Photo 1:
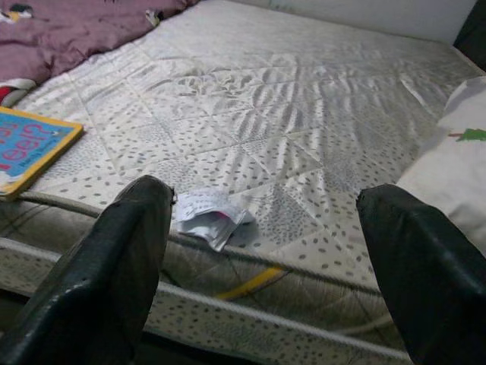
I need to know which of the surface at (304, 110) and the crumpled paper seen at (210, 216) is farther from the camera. The surface at (304, 110).
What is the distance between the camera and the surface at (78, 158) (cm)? 43.1cm.
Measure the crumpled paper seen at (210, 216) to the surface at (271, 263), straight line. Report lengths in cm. 8.6cm.
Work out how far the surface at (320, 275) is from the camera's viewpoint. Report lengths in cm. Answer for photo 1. 33.9cm.
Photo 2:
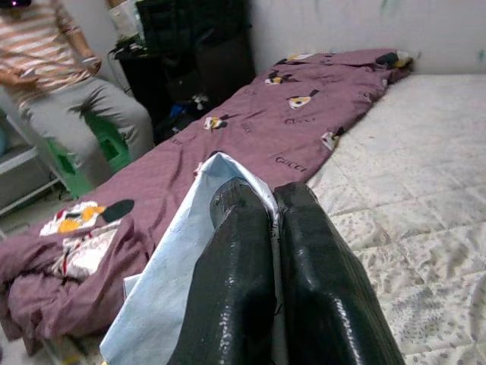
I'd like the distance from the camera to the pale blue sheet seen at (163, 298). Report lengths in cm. 9.1cm.
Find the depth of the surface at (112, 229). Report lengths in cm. 68.3cm.
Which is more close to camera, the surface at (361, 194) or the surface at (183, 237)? The surface at (183, 237).
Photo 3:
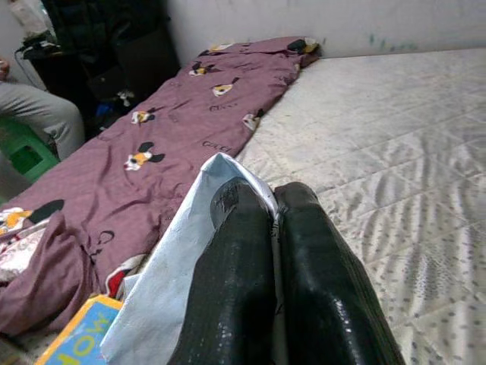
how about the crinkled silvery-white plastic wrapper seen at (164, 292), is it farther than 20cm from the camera No.
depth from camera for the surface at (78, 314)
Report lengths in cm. 52.3cm.
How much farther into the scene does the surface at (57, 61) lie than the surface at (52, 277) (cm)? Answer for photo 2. 68.1cm.
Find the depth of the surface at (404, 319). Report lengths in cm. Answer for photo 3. 40.8cm.
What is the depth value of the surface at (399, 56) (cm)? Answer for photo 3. 111.1cm.
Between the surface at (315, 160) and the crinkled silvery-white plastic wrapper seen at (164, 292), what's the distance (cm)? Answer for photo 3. 67.2cm.
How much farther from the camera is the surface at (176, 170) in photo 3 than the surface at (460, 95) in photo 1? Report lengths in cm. 18.0cm.
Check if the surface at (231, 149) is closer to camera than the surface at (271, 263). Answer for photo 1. No.
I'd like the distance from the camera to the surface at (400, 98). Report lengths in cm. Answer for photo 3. 87.2cm.
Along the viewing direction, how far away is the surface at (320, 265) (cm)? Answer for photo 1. 34.7cm.
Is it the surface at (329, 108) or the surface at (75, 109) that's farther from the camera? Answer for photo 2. The surface at (75, 109).
